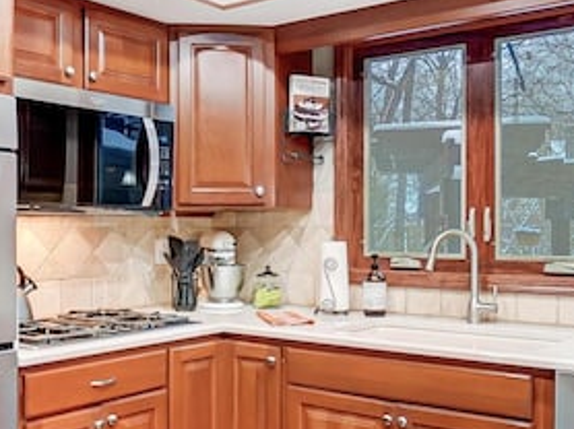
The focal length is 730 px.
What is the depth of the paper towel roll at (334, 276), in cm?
313.3
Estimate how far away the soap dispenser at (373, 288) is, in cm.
302.9
